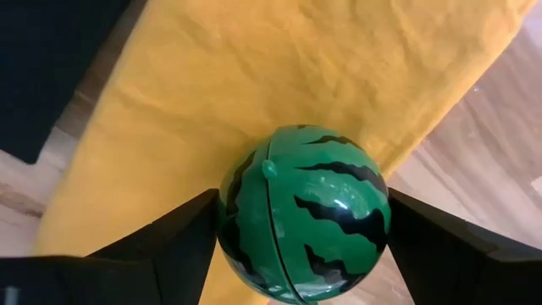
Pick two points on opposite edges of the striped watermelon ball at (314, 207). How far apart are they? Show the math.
Physical size ~ 5.6 cm
Edge pixels: (238, 275), (370, 159)
Size in the image = sqrt((370 - 238)**2 + (275 - 159)**2) = 176 px
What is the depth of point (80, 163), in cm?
11.5
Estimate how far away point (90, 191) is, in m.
0.121
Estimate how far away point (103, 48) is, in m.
0.106
